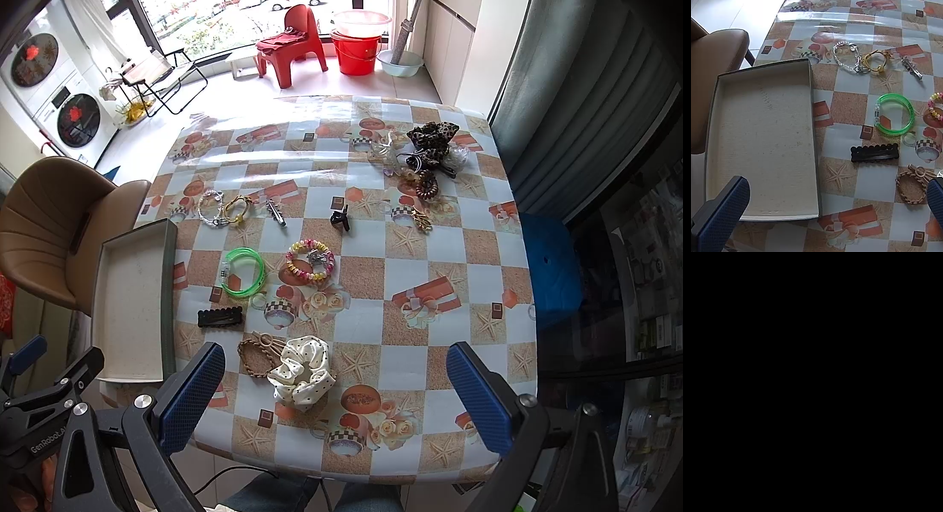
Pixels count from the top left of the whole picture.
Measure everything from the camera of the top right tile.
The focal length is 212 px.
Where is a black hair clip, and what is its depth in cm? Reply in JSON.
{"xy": [874, 152], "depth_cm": 35.2}
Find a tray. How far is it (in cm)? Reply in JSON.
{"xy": [763, 130], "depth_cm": 38.4}
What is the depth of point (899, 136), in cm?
36.5
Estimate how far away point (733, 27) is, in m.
1.365
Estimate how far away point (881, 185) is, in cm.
33.4
